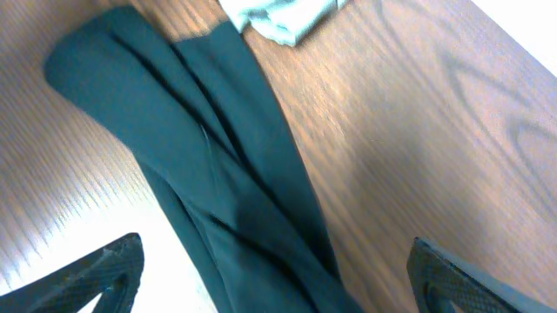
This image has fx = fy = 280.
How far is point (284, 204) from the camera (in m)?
0.226
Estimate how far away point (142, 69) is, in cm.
23.4
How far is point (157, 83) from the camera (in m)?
0.236
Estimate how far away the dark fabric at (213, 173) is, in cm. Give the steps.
Real size ≈ 12.3 cm
Opposite edges: (164, 210), (285, 120)
Size in pixels = √((285 - 164)² + (210 - 120)²) = 151 px
Depth = focal length × real size / size in pixels = 280 × 12.3 / 151 = 22.8 cm
